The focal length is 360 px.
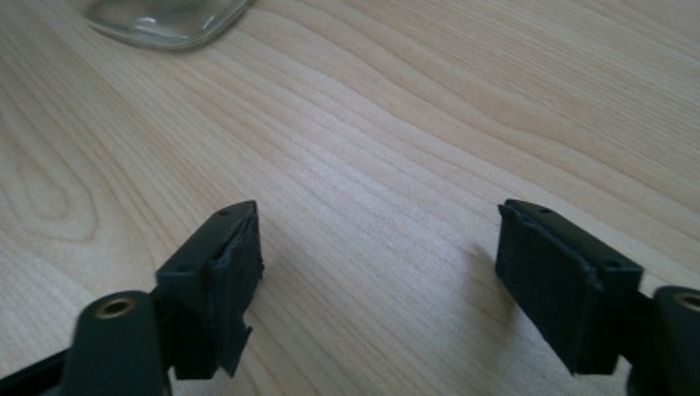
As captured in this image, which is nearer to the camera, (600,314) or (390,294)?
(600,314)

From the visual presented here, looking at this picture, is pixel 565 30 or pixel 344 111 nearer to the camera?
pixel 344 111

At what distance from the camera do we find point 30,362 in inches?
3.65

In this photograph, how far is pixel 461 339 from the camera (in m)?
0.096

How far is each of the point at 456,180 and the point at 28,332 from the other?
0.432 ft

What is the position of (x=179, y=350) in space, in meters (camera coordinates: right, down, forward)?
(-0.030, 0.027, 0.063)

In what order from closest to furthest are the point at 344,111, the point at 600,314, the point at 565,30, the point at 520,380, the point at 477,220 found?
the point at 600,314, the point at 520,380, the point at 477,220, the point at 344,111, the point at 565,30

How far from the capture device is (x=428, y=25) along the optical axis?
16.1cm

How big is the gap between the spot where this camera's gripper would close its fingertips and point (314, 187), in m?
0.024

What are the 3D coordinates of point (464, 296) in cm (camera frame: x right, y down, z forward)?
(3.3, 2.8, 10.2)

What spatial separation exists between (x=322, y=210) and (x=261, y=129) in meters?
0.041

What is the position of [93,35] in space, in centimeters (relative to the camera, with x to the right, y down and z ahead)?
(-11.3, -7.2, 15.7)

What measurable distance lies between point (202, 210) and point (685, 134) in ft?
0.566

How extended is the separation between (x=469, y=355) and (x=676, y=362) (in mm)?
52

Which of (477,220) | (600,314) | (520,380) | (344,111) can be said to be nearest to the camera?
(600,314)

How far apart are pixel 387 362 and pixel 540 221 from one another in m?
0.052

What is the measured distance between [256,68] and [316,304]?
0.327 feet

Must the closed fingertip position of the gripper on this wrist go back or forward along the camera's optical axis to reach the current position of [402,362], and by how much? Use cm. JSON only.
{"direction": "back", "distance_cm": 1.9}

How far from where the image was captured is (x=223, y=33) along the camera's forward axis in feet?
0.519

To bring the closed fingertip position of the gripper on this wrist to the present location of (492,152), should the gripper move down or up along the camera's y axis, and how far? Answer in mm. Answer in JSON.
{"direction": "up", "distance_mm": 22}

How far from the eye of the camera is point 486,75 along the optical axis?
0.146 meters

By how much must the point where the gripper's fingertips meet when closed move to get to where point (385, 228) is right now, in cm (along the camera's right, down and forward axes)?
(0.2, 0.3, 0.0)

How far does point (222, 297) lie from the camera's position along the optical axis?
6.5 centimetres

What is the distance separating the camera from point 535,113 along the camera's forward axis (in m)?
0.135

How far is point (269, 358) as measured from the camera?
3.68 inches

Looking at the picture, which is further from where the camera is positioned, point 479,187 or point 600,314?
point 479,187

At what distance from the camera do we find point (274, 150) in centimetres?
12.7
